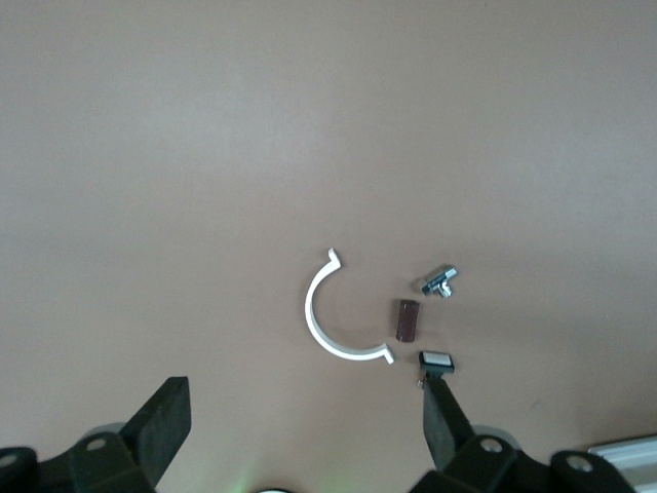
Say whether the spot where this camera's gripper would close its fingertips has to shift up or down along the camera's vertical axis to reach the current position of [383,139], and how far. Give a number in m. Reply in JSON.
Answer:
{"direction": "up", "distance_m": 0.226}

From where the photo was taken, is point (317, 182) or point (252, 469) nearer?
point (317, 182)

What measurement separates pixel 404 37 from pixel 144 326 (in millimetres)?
608

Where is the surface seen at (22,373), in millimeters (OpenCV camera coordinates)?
(-550, 218, 701)

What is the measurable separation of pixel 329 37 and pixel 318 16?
3.1cm

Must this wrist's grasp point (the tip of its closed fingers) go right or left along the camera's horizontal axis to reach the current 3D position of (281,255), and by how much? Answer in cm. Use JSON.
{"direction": "left", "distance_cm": 6.8}

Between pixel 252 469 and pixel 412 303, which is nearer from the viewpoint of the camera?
pixel 412 303

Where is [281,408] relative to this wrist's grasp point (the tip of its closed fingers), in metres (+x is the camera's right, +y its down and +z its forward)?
(-0.075, 0.205, 0.509)

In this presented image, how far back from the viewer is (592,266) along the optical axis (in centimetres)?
59.1

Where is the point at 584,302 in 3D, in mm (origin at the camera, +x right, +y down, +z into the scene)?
(385, 79, 601)

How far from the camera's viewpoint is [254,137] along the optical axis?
0.596 meters

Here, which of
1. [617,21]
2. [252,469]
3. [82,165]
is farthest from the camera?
[252,469]

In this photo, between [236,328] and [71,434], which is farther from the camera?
[71,434]

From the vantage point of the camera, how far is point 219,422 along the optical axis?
0.688 metres

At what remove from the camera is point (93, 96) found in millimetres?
604

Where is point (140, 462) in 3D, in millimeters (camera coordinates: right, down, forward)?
(-58, 64, 119)

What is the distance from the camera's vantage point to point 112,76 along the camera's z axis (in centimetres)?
59.6

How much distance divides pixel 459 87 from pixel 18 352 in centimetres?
84.9

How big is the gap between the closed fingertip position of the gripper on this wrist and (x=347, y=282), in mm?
462

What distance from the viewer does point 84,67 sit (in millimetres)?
597

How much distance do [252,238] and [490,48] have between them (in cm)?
44.0

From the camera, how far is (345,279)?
2.050 feet

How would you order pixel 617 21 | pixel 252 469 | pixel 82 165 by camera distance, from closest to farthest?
pixel 617 21, pixel 82 165, pixel 252 469

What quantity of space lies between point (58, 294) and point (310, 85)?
1.779 ft

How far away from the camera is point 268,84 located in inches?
22.88

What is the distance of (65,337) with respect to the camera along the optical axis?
2.237 feet

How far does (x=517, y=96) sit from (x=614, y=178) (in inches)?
7.22
